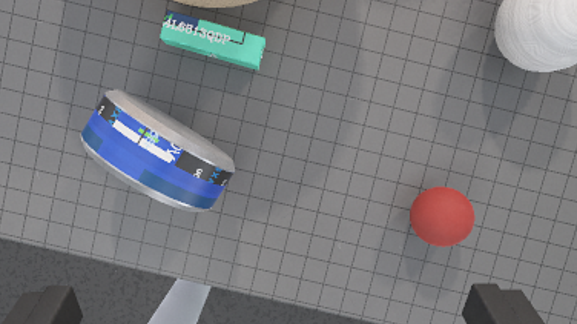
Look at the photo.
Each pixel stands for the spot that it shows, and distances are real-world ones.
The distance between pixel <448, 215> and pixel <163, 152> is 17.3 centimeters.
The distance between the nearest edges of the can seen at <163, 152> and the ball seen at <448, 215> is 12.0 centimeters.
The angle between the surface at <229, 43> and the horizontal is 0°.
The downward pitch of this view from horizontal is 86°.
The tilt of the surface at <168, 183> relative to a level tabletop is 27°.
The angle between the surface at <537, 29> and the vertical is 39°.
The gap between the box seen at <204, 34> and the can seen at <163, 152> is 4.2 centimeters.
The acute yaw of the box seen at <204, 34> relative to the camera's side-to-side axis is 16°.
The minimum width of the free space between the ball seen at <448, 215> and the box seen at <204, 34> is 13.7 centimeters.
